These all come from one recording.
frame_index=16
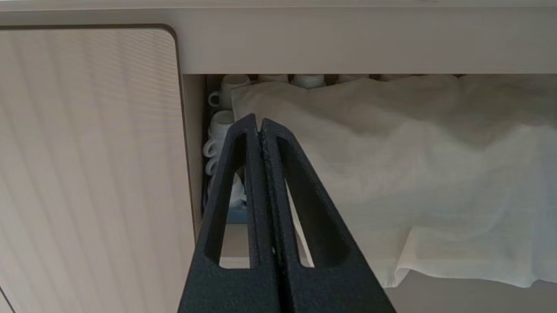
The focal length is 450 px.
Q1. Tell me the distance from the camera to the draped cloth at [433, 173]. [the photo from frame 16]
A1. 840 millimeters

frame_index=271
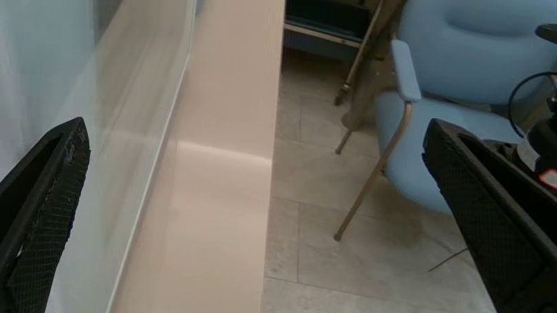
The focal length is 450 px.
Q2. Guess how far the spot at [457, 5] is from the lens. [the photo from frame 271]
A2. 1465 millimeters

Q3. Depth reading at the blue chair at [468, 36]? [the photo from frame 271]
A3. 1525 millimeters

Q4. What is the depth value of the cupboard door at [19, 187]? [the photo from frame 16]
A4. 676 millimeters

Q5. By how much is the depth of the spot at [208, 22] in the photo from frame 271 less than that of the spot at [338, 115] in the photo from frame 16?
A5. 231 millimeters

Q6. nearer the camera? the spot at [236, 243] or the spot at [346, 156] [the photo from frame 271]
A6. the spot at [236, 243]

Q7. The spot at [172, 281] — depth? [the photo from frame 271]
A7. 335 millimeters

